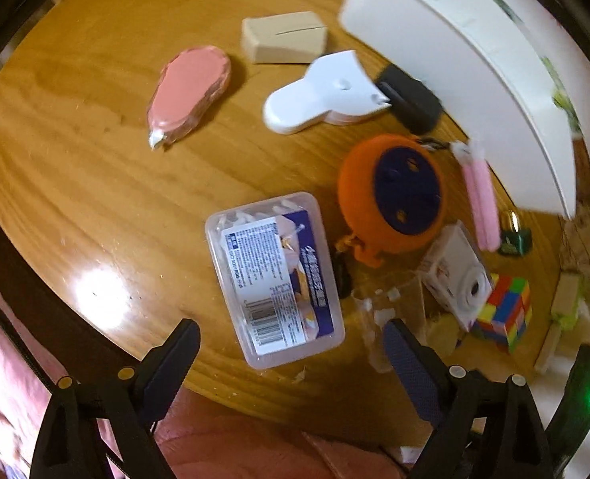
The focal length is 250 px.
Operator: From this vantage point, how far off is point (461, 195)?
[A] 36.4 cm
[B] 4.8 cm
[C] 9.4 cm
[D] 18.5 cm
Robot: D
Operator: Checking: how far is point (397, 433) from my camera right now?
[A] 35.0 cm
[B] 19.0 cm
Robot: B
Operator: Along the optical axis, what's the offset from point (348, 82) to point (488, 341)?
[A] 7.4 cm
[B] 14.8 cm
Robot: A
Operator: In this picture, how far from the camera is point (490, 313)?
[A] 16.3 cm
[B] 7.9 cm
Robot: A
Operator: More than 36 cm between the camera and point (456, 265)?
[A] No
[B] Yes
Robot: A
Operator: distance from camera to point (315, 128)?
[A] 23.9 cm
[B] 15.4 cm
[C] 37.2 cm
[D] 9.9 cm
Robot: B
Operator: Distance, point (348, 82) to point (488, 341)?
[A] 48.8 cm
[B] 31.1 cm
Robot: B
